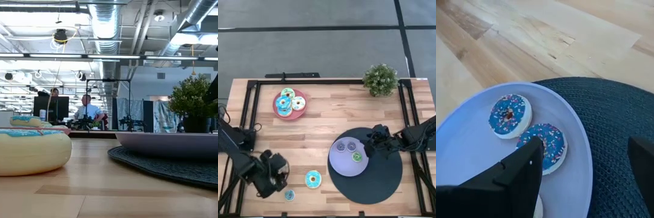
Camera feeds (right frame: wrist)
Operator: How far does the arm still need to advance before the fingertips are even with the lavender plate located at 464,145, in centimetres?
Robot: 10.1 cm.
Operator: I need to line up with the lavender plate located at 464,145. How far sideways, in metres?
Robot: 0.129 m left.
